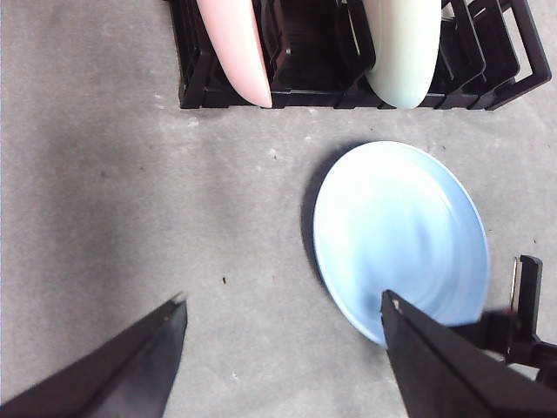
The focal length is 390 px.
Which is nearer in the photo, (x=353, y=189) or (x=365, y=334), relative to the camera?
(x=365, y=334)

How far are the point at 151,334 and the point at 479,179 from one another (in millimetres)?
466

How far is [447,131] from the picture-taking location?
0.470 meters

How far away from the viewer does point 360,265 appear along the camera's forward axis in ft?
1.235

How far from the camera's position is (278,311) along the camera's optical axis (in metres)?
0.333

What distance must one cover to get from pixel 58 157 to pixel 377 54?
0.260 meters

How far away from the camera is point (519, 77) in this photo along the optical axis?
0.501 metres

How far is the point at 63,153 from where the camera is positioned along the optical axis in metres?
0.295

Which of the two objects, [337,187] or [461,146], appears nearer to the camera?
[337,187]

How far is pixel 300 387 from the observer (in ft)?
1.067

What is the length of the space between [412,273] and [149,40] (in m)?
0.329

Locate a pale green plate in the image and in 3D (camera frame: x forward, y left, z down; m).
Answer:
(400, 44), at (0.288, -0.084, -0.120)

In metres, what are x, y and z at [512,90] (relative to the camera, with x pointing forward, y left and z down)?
(0.477, -0.272, -0.143)

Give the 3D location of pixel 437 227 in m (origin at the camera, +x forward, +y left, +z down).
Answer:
(0.425, -0.163, 0.020)

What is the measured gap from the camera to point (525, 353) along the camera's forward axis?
12.52 inches

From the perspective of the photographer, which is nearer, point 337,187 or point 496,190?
point 337,187

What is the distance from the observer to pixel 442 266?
418 mm
